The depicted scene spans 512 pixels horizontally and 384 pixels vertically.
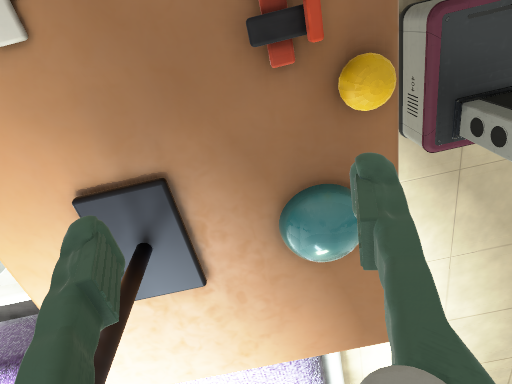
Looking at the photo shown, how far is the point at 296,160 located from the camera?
386 millimetres

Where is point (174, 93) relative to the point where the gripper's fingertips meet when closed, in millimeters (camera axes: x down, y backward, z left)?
(-116, -205, 78)

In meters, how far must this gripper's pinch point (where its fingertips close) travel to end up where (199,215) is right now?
0.288

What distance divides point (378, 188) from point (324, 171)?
29.3cm

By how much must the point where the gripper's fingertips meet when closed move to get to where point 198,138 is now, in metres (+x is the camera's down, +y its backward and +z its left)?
(-0.071, -0.230, 0.056)

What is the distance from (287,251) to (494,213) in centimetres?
141.4

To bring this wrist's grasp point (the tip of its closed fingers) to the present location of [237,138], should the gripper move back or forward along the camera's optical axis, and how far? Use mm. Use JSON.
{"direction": "forward", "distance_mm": 233}

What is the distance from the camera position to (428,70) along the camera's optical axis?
877 mm

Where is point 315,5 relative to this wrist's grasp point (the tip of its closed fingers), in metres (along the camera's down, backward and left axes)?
(-0.159, -0.118, -0.058)

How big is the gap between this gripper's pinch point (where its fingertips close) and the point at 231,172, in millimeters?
256

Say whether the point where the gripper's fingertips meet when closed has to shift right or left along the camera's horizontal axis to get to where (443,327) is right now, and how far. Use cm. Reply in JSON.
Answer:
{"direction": "right", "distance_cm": 4.7}

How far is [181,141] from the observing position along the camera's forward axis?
36.6 cm

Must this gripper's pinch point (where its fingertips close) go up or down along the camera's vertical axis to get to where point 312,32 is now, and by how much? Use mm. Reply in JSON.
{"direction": "up", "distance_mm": 142}

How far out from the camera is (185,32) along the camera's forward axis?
1.026 feet

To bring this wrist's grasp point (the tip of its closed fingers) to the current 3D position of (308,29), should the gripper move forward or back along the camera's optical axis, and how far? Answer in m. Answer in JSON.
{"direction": "forward", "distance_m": 0.130}

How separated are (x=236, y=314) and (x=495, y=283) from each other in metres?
1.729

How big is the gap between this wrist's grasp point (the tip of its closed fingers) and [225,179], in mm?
260

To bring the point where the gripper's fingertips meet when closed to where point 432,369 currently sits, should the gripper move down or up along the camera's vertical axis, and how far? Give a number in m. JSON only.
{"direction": "down", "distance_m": 0.023}

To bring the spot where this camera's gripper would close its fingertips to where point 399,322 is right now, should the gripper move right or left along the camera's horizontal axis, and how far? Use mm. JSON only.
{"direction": "right", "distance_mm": 40}

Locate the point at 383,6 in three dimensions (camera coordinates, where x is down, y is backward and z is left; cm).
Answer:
(-18.5, -31.3, -12.7)
